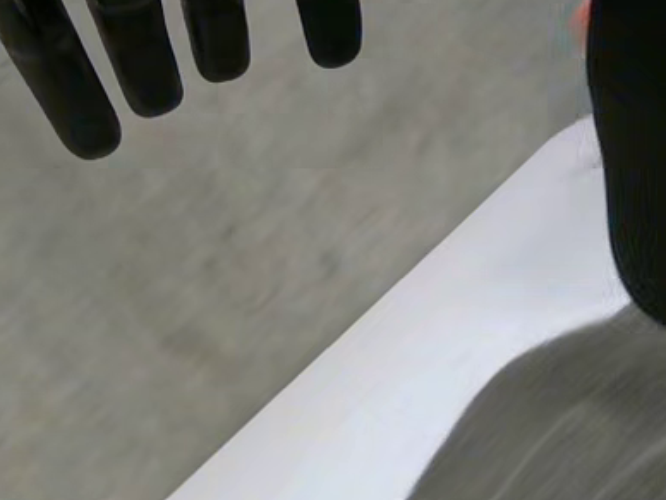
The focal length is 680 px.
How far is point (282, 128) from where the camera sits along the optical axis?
75.6 cm

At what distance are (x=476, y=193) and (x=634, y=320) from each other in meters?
0.485

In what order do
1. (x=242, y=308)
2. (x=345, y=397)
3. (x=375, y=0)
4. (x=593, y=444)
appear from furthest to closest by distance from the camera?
(x=375, y=0) → (x=242, y=308) → (x=345, y=397) → (x=593, y=444)

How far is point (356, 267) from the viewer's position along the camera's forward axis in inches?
30.67

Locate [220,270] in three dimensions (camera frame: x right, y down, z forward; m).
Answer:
(-0.117, 0.022, 0.700)

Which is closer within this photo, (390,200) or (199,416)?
(199,416)

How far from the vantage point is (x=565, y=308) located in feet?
1.566

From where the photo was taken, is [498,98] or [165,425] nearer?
[165,425]

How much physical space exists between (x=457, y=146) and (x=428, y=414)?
0.487m

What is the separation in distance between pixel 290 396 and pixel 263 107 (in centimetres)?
31.5

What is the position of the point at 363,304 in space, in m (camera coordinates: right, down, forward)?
(0.034, 0.063, 0.776)

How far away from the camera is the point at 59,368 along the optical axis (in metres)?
0.614

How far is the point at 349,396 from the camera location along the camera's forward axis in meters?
0.583

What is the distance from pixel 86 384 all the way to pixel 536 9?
79.2 centimetres

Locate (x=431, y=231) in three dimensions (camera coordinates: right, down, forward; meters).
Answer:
(0.122, -0.023, 0.838)

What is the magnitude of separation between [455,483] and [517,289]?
0.734ft

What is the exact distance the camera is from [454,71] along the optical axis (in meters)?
0.889

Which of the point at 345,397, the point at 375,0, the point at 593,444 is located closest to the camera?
the point at 593,444

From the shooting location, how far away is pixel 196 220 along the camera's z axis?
69.5 centimetres

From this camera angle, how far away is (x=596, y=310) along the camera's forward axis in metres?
0.450

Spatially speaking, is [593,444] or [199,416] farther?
[199,416]

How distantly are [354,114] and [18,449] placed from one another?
50.3 cm

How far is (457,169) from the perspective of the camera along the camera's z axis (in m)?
0.871
